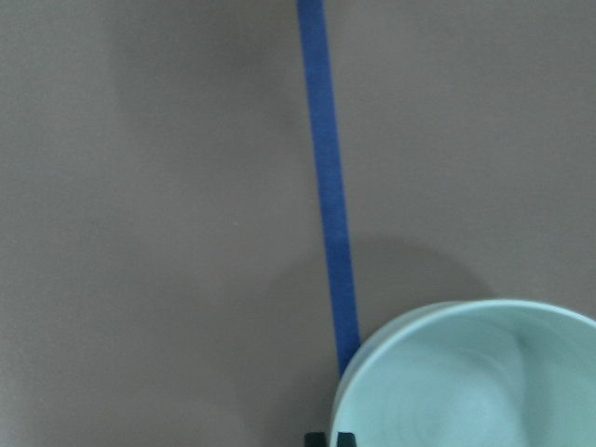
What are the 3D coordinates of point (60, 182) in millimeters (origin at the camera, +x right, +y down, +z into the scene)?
(-94, -17, 171)

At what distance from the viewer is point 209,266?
0.175 m

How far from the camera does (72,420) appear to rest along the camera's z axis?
0.596ft

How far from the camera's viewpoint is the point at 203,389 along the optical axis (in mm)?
181

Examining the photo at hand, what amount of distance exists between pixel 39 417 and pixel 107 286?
0.208 feet

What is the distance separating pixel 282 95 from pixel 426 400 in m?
0.141

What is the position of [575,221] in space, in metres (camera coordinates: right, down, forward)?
(0.114, -0.002, 0.177)

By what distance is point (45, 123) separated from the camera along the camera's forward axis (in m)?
0.169

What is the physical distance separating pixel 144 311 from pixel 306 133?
3.86 inches

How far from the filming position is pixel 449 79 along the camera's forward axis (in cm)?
16.8

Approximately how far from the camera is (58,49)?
6.55 inches

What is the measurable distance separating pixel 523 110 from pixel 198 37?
0.427ft

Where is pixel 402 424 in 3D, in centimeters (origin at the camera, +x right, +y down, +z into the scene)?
(4.5, 8.6, 18.7)

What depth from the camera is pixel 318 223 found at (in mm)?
175

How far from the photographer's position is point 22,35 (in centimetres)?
16.6

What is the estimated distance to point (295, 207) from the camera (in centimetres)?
17.4

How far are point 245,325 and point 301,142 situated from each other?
78 millimetres

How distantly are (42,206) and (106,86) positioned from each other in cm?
5.4
